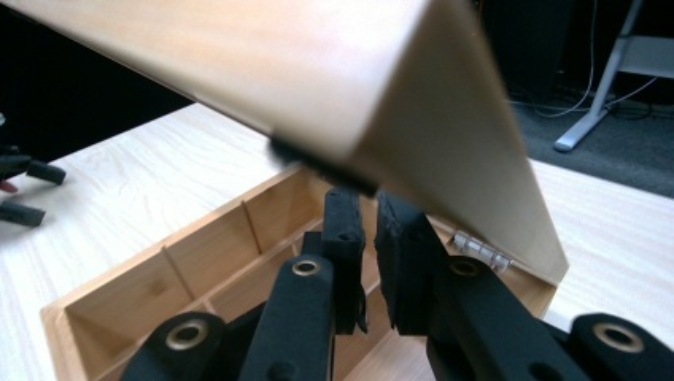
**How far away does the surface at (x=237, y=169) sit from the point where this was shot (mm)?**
Close to 479 mm.

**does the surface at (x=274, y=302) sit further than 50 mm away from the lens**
yep

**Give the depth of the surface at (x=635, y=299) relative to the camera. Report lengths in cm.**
Roughly 26.5 cm from the viewpoint.

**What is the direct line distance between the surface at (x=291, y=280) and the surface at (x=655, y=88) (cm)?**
Best guess: 233.2 cm.

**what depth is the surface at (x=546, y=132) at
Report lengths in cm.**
170.8 cm or so.

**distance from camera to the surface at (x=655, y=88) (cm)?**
169.7 cm from the camera.

